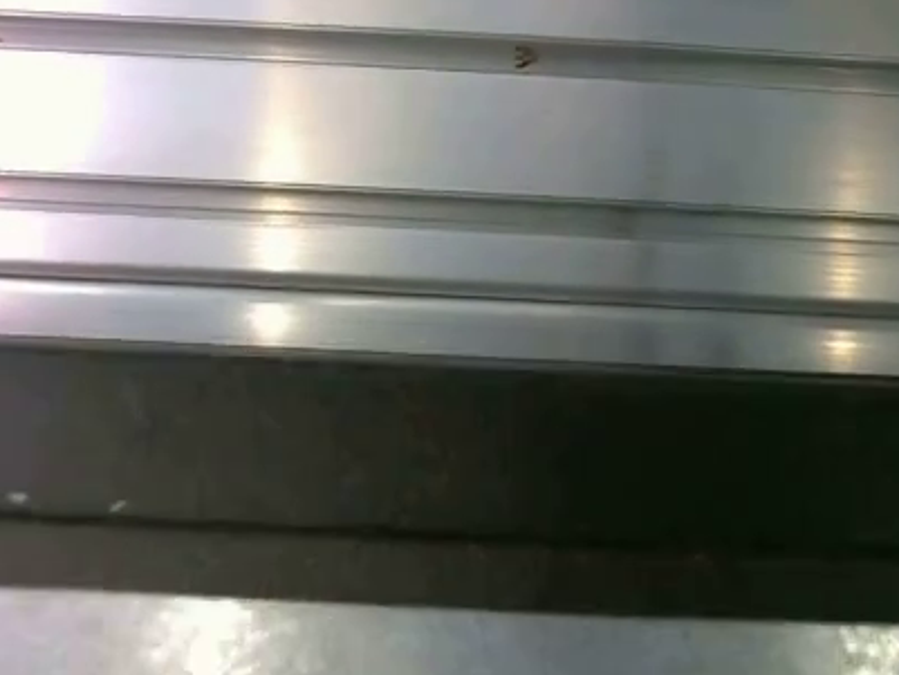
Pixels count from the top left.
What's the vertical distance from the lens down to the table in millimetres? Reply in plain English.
The camera is at 223 millimetres.
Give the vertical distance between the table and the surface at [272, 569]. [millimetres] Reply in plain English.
Its height is 175 millimetres.
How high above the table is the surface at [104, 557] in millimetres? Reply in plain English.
Its height is 175 millimetres.
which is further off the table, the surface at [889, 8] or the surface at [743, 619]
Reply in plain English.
The surface at [743, 619] is higher.
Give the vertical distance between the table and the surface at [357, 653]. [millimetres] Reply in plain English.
Its height is 175 millimetres.
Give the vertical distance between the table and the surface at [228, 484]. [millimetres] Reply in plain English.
It's 175 millimetres up.
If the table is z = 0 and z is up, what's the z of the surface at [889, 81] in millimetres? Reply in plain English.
It's 0 millimetres up.
